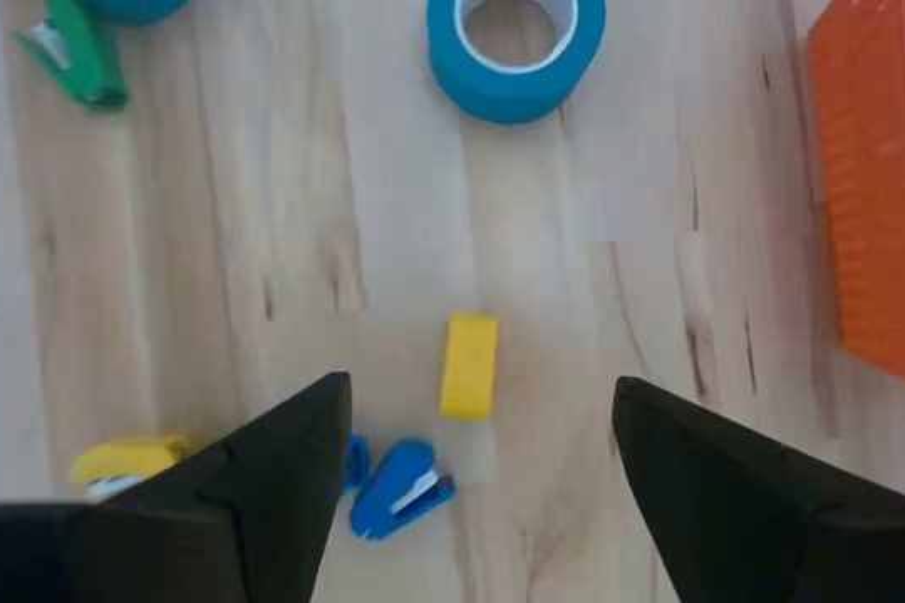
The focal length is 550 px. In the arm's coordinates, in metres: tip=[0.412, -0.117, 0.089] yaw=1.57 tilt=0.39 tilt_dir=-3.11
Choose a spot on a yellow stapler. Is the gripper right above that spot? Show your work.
Yellow stapler: pixel (468, 364)
Where the gripper would land: (466, 363)
Error right in the picture ≈ 0.001 m
Error up in the picture ≈ 0.000 m
Picture right, in the arm's axes = (cos(yaw), sin(yaw)) = (cos(1.57), sin(1.57)) = (0.001, 1.000)
Picture up, in the arm's axes = (-sin(yaw), cos(yaw)) = (-1.000, 0.001)
Move = error right · picture right + error up · picture up = 0.001 · (0.001, 1.000) + 0.000 · (-1.000, 0.001) = (0.000, 0.001) m
New position = tip + move = (0.412, -0.117) + (0.000, 0.001) = (0.412, -0.116) m
Distance to move = √(0.000² + 0.001²) = 0.001 m
Lined up (within 0.02 m)? 0.001 < 0.02, so yes
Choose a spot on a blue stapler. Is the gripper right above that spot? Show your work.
Blue stapler: pixel (398, 488)
Where the gripper would land: (466, 363)
Error right in the picture ≈ -0.024 m
Error up in the picture ≈ -0.045 m
Picture right, in the arm's axes = (cos(yaw), sin(yaw)) = (cos(1.57), sin(1.57)) = (0.001, 1.000)
Picture up, in the arm's axes = (-sin(yaw), cos(yaw)) = (-1.000, 0.001)
Move = error right · picture right + error up · picture up = -0.024 · (0.001, 1.000) + (-0.045) · (-1.000, 0.001) = (0.045, -0.024) m
New position = tip + move = (0.412, -0.117) + (0.045, -0.024) = (0.457, -0.141) m
Distance to move = √(0.045² + (-0.024)²) = 0.051 m
Lined up (within 0.02 m)? 0.051 ≥ 0.02, so no
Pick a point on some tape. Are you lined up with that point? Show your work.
Tape: pixel (515, 49)
Where the gripper would land: (466, 363)
Error right in the picture ≈ 0.020 m
Error up in the picture ≈ 0.119 m
Picture right, in the arm's axes = (cos(yaw), sin(yaw)) = (cos(1.57), sin(1.57)) = (0.001, 1.000)
Picture up, in the arm's axes = (-sin(yaw), cos(yaw)) = (-1.000, 0.001)
Move = error right · picture right + error up · picture up = 0.020 · (0.001, 1.000) + 0.119 · (-1.000, 0.001) = (-0.119, 0.020) m
New position = tip + move = (0.412, -0.117) + (-0.119, 0.020) = (0.293, -0.097) m
Distance to move = √((-0.119)² + 0.020²) = 0.121 m
Lined up (within 0.02 m)? 0.121 ≥ 0.02, so no
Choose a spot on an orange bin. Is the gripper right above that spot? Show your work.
Orange bin: pixel (902, 200)
Where the gripper would land: (466, 363)
Error right in the picture ≈ 0.130 m
Error up in the picture ≈ 0.052 m
Picture right, in the arm's axes = (cos(yaw), sin(yaw)) = (cos(1.57), sin(1.57)) = (0.001, 1.000)
Picture up, in the arm's axes = (-sin(yaw), cos(yaw)) = (-1.000, 0.001)
Move = error right · picture right + error up · picture up = 0.130 · (0.001, 1.000) + 0.052 · (-1.000, 0.001) = (-0.052, 0.130) m
New position = tip + move = (0.412, -0.117) + (-0.052, 0.130) = (0.360, 0.013) m
Distance to move = √((-0.052)² + 0.130²) = 0.140 m
Lined up (within 0.02 m)? 0.140 ≥ 0.02, so no
